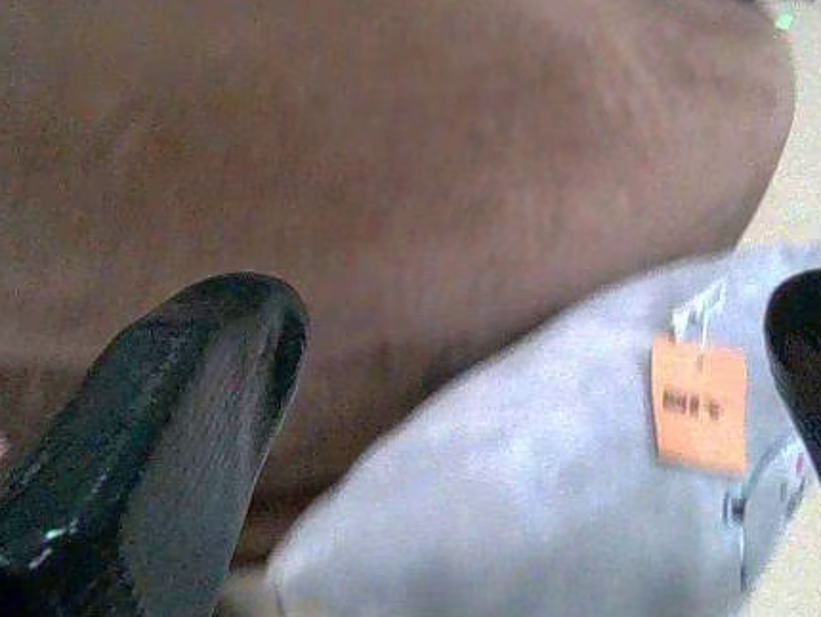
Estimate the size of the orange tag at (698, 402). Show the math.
Physical span: about 4.9 cm
Edge pixels: (698, 346), (698, 467)
Apparent span = 467 - 346 = 121 px
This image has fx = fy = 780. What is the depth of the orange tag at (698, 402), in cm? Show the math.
Distance from the camera = focal length * physical span / apparent span = 780 * 4.9 / 121 = 31.6 cm
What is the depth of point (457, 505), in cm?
27.9
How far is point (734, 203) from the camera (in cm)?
46.1
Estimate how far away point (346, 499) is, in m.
0.277
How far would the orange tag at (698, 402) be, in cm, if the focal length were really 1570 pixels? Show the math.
Distance from the camera = focal length * physical span / apparent span = 1570 * 4.9 / 121 = 63.6 cm
